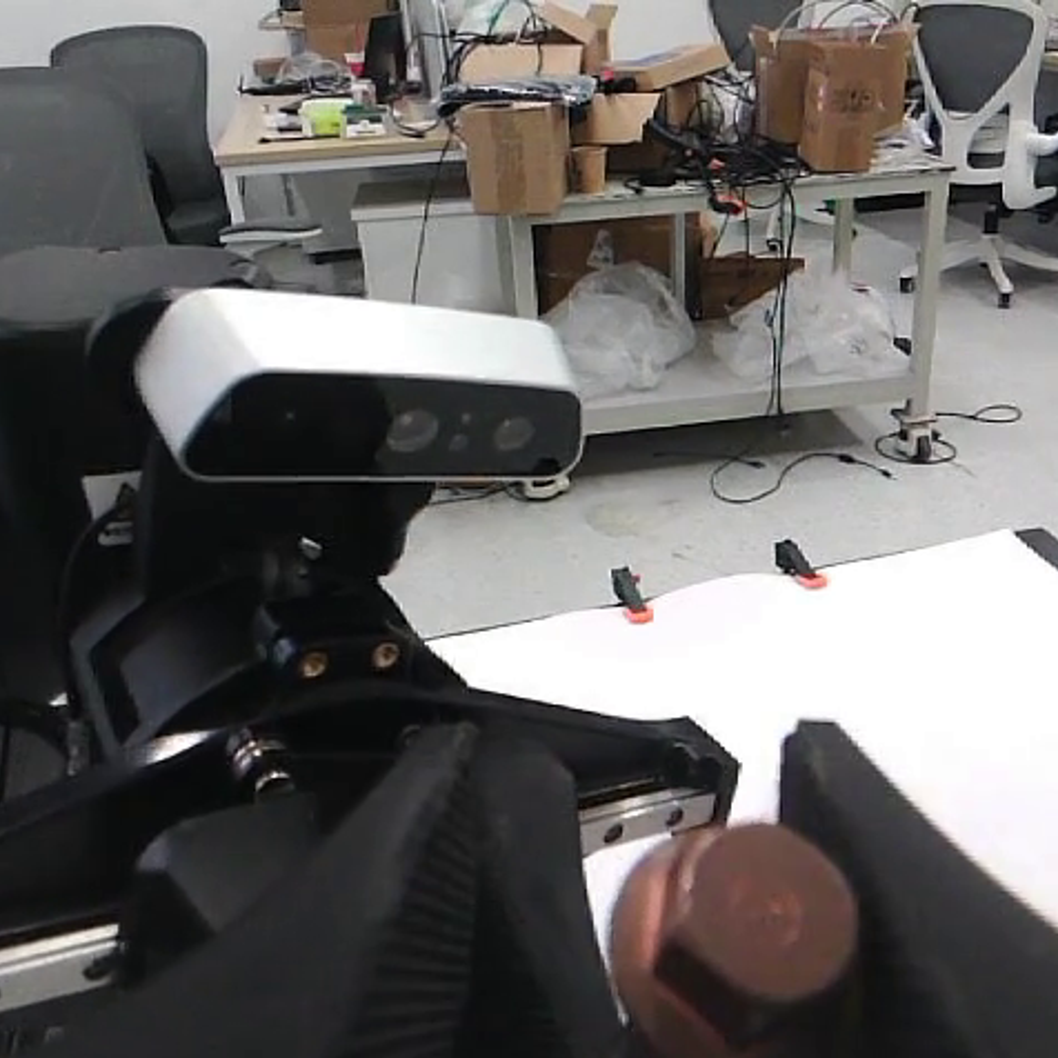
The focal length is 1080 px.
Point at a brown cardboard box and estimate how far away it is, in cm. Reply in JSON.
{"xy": [516, 143], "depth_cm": 202.3}
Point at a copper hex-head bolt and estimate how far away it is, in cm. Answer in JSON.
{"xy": [734, 921], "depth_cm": 7.9}
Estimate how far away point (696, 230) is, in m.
2.625
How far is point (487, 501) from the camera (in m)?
2.338
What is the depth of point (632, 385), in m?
2.475
